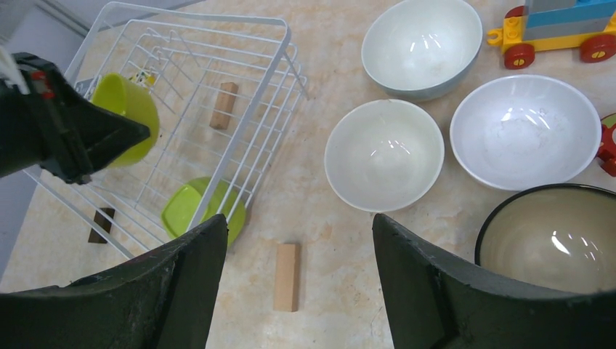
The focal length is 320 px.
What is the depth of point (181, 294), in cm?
9.3
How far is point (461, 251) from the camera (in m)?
0.31
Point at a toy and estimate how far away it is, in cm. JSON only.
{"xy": [557, 25], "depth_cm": 29.1}
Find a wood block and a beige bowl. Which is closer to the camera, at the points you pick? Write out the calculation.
Wood block: pixel (288, 254), depth ≈ 36.9 cm
Beige bowl: pixel (546, 240), depth ≈ 28.4 cm
Compare the depths: 28.4 < 36.9
Closer to the camera: beige bowl
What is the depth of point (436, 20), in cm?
34.1
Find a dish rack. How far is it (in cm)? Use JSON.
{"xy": [197, 65], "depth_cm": 55.6}
